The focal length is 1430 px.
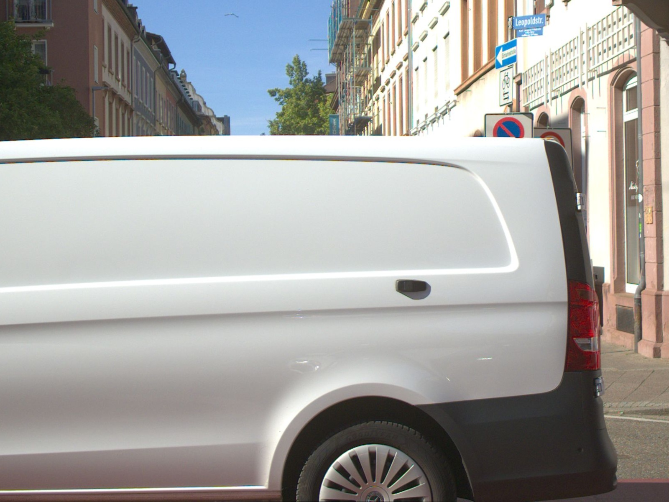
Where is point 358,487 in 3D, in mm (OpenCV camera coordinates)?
(103, 978, 5973)

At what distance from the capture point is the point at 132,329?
6.01 meters

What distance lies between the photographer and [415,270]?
597cm

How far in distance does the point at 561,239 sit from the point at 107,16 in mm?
51523

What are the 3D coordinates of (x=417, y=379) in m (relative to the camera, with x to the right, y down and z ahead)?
(0.34, 0.53, 5.92)

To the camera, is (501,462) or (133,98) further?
(133,98)

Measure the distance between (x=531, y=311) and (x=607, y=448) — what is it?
63 cm

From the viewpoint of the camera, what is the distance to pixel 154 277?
19.9 ft

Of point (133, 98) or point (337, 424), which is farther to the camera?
point (133, 98)

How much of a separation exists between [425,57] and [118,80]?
58.0ft

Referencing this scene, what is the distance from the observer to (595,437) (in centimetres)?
583

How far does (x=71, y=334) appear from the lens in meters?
6.02

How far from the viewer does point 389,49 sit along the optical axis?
6207cm

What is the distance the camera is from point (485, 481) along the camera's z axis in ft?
19.1

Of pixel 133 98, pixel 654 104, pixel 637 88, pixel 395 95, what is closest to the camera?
pixel 654 104

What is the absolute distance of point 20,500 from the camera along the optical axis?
6.12 m

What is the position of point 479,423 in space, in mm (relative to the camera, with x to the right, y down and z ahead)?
(613, 724, 6068)

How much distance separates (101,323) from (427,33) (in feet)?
130

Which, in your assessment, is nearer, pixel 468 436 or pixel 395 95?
pixel 468 436

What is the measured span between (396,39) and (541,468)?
2099 inches

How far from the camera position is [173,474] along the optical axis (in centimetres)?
600

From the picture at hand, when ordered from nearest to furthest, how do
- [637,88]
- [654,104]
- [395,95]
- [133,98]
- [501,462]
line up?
[501,462], [654,104], [637,88], [395,95], [133,98]

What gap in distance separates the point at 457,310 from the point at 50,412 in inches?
69.6
